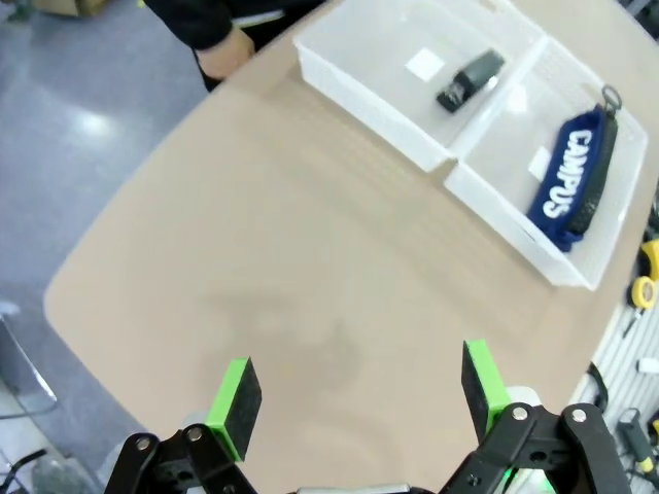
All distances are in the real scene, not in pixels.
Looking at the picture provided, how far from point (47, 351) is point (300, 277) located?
4.484 feet

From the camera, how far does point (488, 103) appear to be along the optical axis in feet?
1.200

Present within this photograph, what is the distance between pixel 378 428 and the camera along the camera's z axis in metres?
0.365

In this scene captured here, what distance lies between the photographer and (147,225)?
0.379m

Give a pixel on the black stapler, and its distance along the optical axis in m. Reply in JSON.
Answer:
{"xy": [469, 81], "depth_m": 0.404}

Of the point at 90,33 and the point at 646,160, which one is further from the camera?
the point at 90,33

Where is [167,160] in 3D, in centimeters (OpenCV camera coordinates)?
(-18.8, -10.7, 39.4)

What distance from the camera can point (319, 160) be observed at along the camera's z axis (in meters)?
0.409

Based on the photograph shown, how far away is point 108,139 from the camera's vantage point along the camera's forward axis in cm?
132.1

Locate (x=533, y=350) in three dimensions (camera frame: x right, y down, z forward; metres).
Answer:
(0.245, 0.118, 0.394)

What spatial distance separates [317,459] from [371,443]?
6.0cm

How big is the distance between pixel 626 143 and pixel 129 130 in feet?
5.287

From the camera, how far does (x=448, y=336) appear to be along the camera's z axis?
388 millimetres

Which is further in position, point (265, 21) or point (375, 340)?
point (265, 21)

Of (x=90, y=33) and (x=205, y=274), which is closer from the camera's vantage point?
(x=205, y=274)

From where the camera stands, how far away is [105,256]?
0.369 metres

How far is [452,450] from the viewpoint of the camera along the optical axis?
0.366 m

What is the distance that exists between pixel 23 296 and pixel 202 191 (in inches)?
54.70
